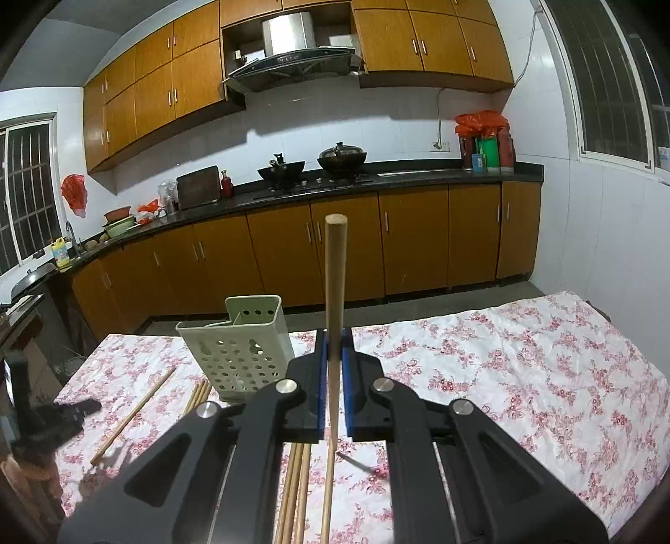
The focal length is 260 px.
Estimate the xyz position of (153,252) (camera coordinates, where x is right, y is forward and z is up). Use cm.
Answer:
(-129.0, 151.0, 14.6)

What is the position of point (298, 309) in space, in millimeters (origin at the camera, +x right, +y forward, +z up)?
(-237, 1717, -246)

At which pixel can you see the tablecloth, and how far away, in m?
(523,368), 0.291 m

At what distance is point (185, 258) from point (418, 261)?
151.2cm

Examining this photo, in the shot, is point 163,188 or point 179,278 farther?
point 163,188

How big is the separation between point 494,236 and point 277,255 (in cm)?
137.9

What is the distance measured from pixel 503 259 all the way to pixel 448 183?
2.217 feet

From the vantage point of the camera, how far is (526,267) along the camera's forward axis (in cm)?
149.2

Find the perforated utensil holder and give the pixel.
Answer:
[238,347]

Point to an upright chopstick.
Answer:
(335, 293)

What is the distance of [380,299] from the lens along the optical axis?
166.3 cm

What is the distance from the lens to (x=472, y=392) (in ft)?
0.939

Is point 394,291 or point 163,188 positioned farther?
point 163,188

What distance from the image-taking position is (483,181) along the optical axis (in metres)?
1.279

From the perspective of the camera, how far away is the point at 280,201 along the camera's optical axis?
1369 millimetres

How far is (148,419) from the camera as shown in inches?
11.05

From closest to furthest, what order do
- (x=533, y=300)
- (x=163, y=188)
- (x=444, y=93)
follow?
1. (x=533, y=300)
2. (x=444, y=93)
3. (x=163, y=188)

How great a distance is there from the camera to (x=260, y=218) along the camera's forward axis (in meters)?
1.409

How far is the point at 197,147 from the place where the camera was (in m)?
1.740

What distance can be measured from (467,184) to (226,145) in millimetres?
1763
